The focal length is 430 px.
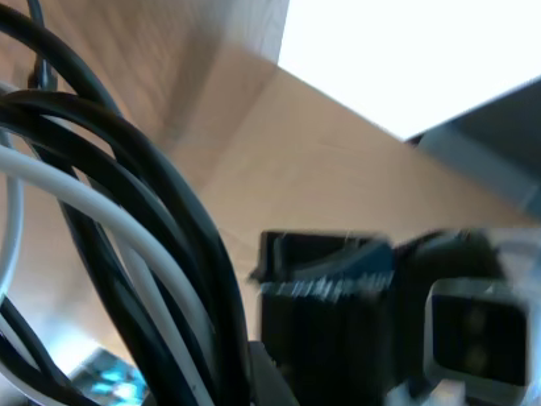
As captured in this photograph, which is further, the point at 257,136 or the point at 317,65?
the point at 257,136

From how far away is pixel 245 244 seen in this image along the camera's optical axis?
3.421 feet

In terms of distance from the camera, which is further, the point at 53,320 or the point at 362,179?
the point at 362,179

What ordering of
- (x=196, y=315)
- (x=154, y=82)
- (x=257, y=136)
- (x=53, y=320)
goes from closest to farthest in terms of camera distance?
(x=196, y=315) < (x=154, y=82) < (x=53, y=320) < (x=257, y=136)

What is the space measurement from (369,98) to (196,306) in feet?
3.105

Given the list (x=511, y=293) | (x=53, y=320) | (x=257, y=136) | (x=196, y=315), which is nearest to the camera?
(x=196, y=315)

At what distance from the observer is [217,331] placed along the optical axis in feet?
0.222

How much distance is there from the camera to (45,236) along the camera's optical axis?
1.084ft

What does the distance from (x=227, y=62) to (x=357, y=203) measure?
1.921 ft

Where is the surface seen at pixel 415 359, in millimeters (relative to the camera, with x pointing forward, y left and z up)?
(211, -68, -75)

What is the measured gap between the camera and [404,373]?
0.698 feet

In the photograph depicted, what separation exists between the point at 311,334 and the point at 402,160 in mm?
919

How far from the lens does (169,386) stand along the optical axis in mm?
66

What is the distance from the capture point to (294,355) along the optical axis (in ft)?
0.696

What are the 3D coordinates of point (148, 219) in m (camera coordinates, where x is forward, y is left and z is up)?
(0.067, 0.020, -0.003)

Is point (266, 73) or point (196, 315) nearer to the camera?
point (196, 315)

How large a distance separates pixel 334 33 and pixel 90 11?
637mm

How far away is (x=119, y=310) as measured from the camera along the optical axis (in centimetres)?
6.5

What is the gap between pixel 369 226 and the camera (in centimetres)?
106.5

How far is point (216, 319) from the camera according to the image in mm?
67

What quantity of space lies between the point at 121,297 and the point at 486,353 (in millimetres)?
174

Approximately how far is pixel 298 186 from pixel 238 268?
0.244 m

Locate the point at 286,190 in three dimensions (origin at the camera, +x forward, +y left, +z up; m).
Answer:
(1.047, -0.035, 0.030)
